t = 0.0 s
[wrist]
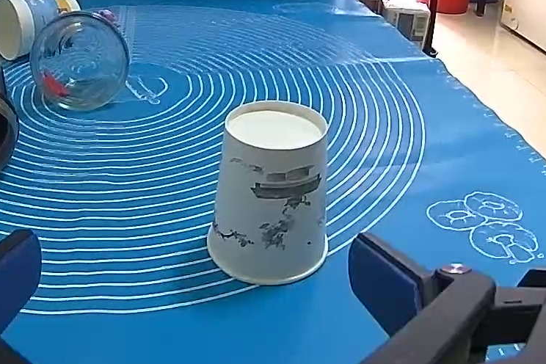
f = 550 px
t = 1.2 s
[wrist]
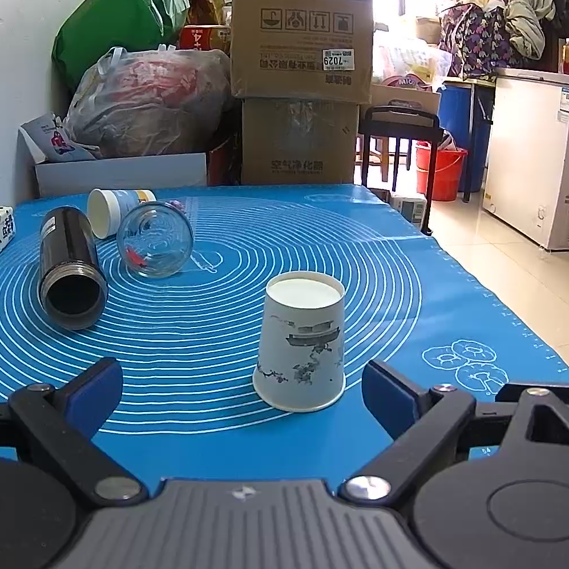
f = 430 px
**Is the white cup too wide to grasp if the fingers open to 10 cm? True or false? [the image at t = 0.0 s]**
False

